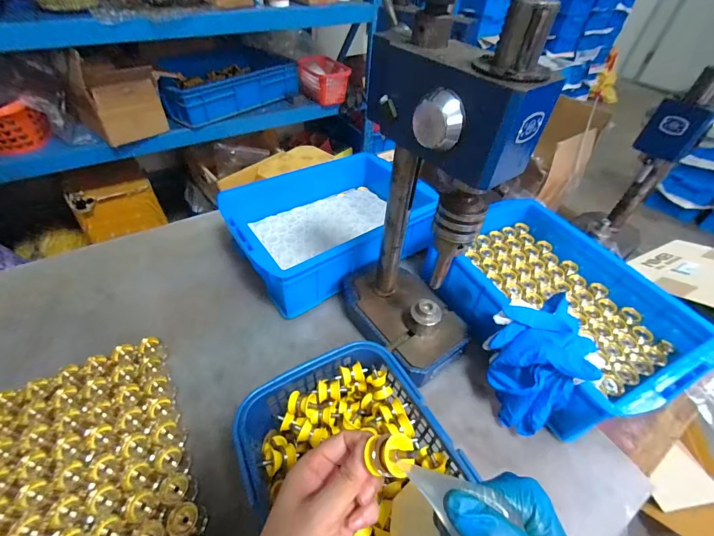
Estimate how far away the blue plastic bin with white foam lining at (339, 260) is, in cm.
61.0
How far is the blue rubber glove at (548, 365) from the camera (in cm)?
42.2
